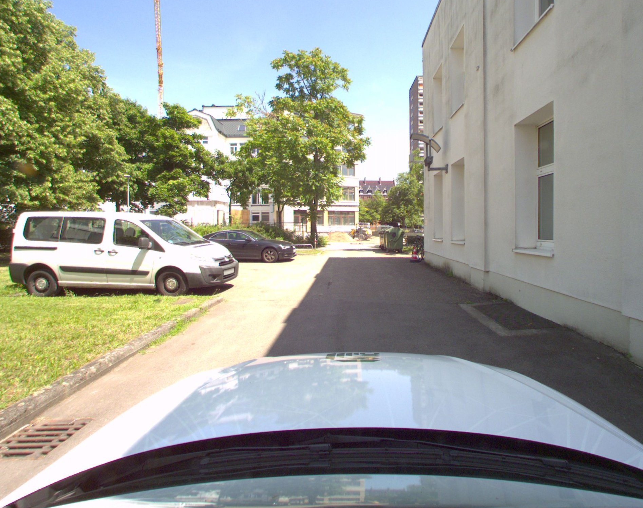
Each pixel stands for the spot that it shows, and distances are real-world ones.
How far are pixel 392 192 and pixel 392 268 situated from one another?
55.0m

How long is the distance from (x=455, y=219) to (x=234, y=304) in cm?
660

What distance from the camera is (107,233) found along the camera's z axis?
770 centimetres

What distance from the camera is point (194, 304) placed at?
6.19 m

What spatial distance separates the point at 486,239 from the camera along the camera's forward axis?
6.89 m

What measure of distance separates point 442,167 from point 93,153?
2092cm

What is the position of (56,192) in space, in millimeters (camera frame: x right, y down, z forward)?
(-10278, -2432, 13692)

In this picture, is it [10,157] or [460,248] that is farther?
[10,157]

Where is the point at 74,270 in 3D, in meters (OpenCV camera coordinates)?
(-5.34, 0.33, 7.74)

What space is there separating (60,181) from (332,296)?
42.4ft

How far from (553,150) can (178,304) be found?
6601mm

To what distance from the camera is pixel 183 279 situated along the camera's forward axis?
750 centimetres

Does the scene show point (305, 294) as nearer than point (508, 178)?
No

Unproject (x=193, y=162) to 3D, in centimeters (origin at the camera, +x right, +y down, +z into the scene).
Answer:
(-879, -639, 2350)

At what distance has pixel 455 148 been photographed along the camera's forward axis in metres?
8.84

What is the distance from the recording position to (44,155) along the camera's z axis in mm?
12876

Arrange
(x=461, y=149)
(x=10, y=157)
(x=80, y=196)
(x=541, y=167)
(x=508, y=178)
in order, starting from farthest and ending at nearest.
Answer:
1. (x=80, y=196)
2. (x=10, y=157)
3. (x=461, y=149)
4. (x=508, y=178)
5. (x=541, y=167)

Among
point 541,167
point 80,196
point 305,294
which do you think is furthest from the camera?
point 80,196

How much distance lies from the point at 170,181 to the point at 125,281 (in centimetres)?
1608

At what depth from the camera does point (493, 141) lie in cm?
645

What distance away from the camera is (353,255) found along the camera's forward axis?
56.8 ft

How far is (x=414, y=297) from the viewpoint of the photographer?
6.84 metres

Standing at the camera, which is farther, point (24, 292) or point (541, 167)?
point (24, 292)
